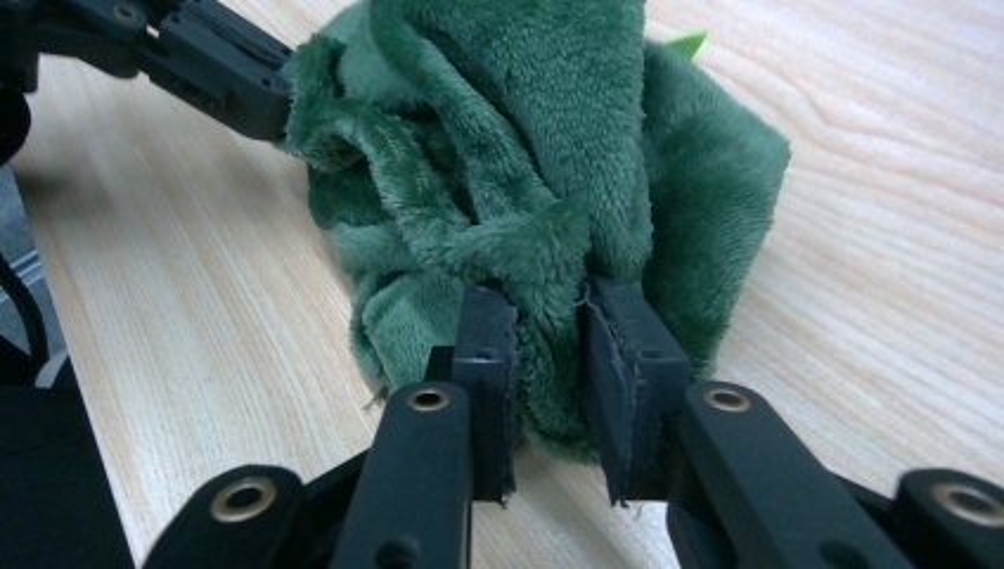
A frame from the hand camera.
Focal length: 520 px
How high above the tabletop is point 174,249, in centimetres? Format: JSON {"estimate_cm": 0.0}
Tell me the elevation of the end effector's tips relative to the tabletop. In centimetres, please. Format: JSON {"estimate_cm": 3.8}
